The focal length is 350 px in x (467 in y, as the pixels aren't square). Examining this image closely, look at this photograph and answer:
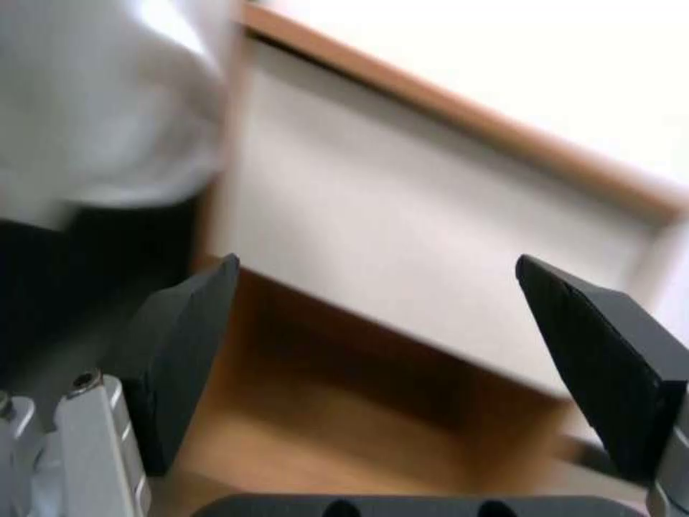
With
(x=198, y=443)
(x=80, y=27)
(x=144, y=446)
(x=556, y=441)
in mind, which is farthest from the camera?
(x=198, y=443)

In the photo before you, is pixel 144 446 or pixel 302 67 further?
pixel 302 67

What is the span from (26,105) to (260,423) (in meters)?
0.364

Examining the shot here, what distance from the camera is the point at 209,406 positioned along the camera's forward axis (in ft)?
1.516

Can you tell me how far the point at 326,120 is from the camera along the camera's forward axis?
282mm

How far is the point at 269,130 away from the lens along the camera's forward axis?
28.6 centimetres

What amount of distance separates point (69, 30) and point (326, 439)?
43.2 cm

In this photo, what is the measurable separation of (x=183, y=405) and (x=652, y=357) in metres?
0.108

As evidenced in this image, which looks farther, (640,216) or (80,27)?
(640,216)

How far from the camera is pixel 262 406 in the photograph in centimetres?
49.3

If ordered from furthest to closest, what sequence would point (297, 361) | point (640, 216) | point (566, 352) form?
1. point (297, 361)
2. point (640, 216)
3. point (566, 352)

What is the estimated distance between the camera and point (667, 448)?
71 millimetres

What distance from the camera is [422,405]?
617 millimetres

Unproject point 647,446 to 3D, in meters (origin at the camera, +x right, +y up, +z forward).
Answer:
(0.065, -0.030, 0.074)

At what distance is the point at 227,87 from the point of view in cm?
27.8

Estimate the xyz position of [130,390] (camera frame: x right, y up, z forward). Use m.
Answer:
(-0.044, -0.020, 0.071)

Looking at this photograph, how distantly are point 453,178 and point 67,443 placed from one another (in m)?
0.277

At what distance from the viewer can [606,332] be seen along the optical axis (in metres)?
0.085

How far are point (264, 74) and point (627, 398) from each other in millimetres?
268

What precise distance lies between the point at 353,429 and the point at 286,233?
30.7cm

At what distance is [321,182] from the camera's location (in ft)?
0.969

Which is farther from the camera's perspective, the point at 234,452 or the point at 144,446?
the point at 234,452

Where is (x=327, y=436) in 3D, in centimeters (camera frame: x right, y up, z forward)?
(-2.5, -19.0, 49.6)
